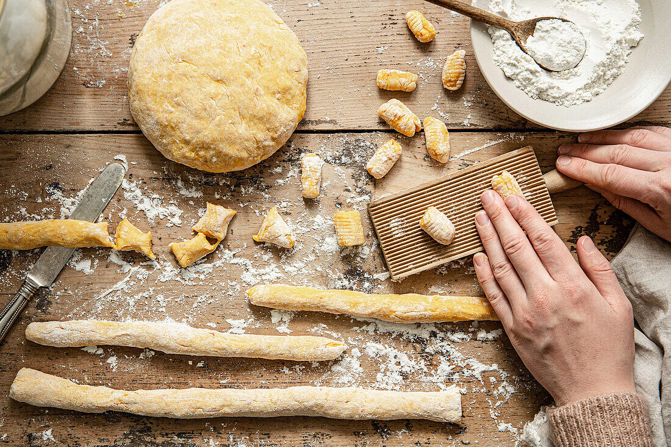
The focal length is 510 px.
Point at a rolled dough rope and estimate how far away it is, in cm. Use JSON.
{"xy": [237, 401], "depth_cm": 39.7}
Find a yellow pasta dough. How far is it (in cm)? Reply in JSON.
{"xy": [373, 304], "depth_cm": 40.3}
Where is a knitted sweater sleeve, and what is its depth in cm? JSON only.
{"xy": [601, 422], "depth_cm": 36.7}
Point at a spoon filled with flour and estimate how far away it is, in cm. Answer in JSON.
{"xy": [556, 45], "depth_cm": 38.4}
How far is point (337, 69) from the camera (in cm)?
42.2
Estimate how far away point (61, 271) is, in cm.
41.6
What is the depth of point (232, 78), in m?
0.382
